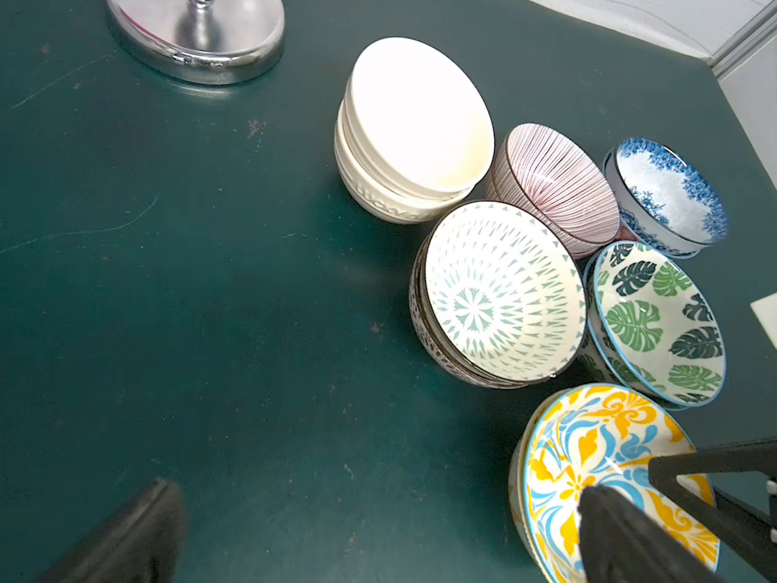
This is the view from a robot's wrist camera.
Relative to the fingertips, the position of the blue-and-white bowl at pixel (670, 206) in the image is higher.
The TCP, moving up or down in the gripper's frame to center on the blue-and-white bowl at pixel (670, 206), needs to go 0.041 m down.
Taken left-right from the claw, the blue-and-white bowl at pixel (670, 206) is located 0.281 m to the right.
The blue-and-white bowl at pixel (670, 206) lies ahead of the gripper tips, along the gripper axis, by 0.326 m.
